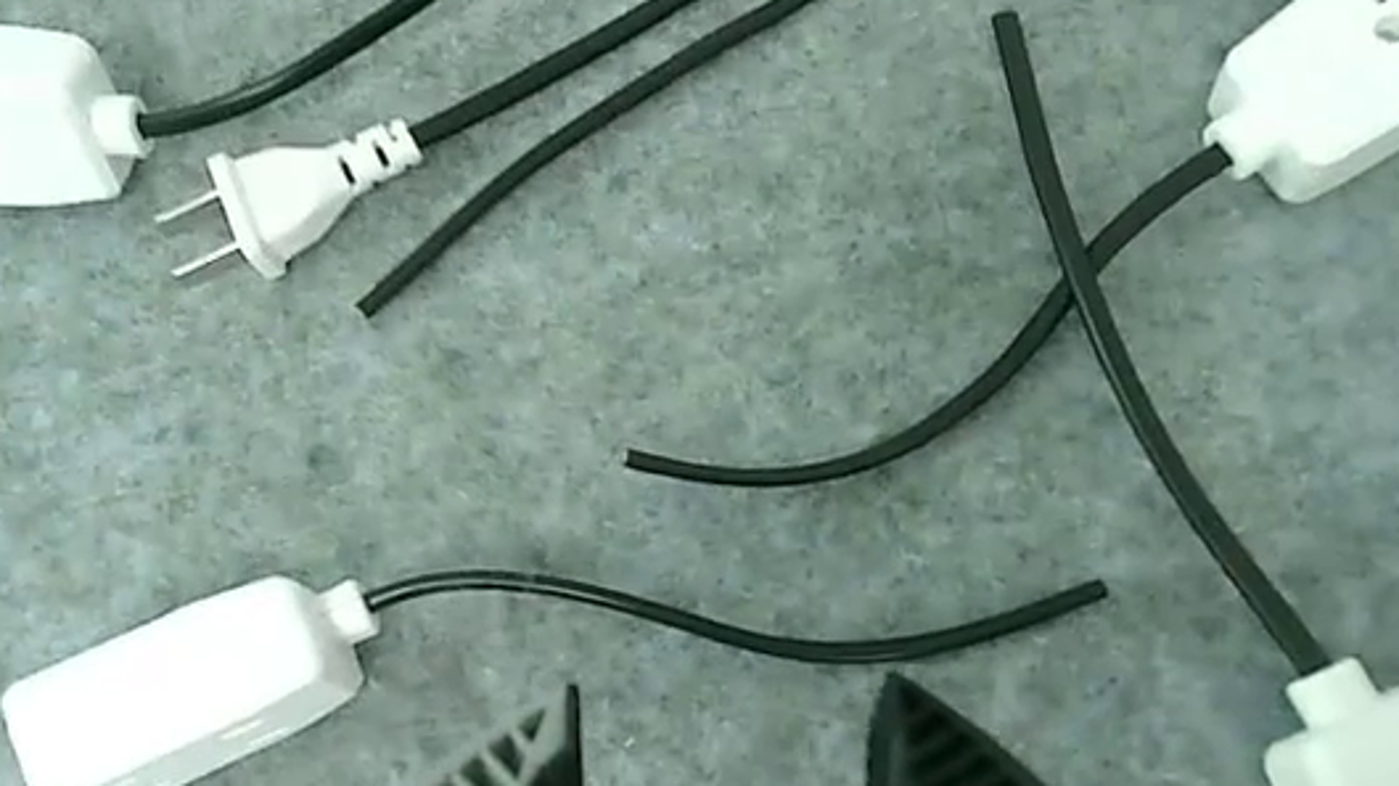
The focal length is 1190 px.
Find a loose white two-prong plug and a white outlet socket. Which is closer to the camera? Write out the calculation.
Loose white two-prong plug: pixel (271, 199), depth ≈ 23.2 cm
White outlet socket: pixel (181, 689), depth ≈ 19.0 cm
Comparison: 19.0 < 23.2
Answer: white outlet socket
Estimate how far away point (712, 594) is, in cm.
21.5
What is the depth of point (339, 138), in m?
0.248
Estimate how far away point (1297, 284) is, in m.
0.221
